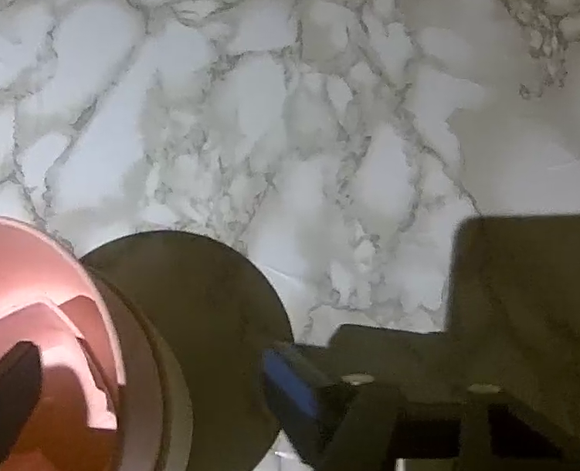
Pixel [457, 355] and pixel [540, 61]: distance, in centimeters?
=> Approx. 15.0 centimeters.
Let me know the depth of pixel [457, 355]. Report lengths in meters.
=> Approx. 0.217 meters.
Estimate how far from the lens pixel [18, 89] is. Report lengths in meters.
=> Approx. 0.285 meters.
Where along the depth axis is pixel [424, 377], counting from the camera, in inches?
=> Approx. 8.5 inches.
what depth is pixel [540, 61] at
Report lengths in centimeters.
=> Approx. 26.1 centimeters.
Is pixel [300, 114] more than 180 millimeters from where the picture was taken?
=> Yes.
